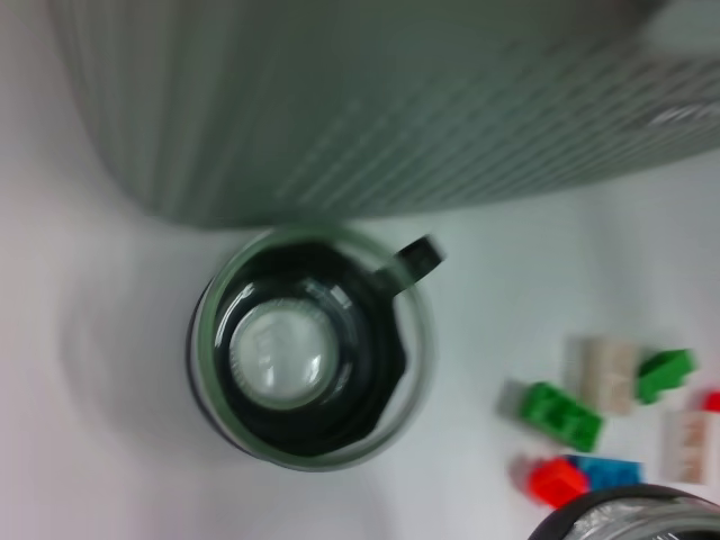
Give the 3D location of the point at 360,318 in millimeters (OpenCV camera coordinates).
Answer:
(3, 16, 253)

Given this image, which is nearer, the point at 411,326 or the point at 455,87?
the point at 455,87

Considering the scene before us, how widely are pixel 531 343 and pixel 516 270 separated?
0.032 meters

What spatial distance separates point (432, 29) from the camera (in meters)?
0.117

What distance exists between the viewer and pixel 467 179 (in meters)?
0.236

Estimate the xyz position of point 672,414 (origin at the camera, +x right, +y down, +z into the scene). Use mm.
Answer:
(146, 64, 316)

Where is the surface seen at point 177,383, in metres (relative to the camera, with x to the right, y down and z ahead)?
(-0.062, 0.038, 0.242)

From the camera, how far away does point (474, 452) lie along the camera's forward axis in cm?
27.8

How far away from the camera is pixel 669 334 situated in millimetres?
323

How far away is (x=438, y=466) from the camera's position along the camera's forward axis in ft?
0.888

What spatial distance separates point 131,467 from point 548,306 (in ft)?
0.599

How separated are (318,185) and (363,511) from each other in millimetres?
126

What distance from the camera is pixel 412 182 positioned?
22.6cm

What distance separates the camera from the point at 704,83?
0.602ft

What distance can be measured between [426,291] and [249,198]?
0.100m

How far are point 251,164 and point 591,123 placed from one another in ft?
0.317

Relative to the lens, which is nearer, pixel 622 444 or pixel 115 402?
pixel 115 402

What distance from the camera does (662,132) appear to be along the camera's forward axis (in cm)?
23.2

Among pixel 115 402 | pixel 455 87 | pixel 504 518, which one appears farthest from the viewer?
pixel 504 518

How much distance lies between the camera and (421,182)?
0.748ft

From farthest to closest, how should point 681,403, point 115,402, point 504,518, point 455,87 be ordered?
point 681,403 > point 504,518 > point 115,402 > point 455,87

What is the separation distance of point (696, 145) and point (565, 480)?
0.485 feet
